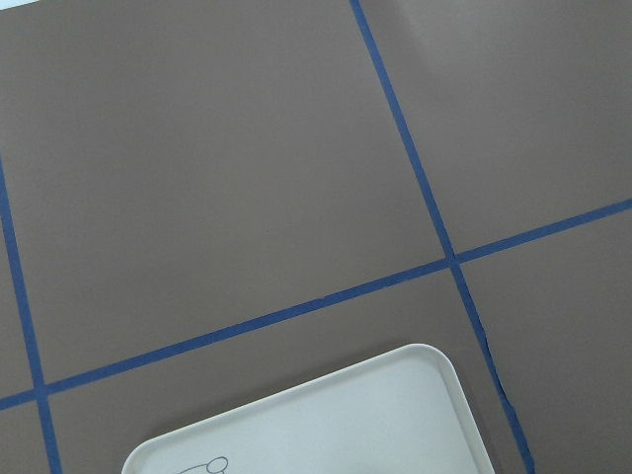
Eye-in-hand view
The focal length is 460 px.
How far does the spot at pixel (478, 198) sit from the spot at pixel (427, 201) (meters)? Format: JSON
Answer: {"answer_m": 0.053}
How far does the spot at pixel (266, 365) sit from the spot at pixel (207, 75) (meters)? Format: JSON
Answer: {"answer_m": 0.303}
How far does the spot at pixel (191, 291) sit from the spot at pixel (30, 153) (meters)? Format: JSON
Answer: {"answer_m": 0.217}
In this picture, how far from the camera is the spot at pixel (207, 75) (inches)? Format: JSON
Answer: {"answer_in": 19.0}
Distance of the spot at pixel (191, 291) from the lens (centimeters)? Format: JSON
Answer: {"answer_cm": 43.7}
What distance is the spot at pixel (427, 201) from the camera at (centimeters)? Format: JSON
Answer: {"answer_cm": 46.2}
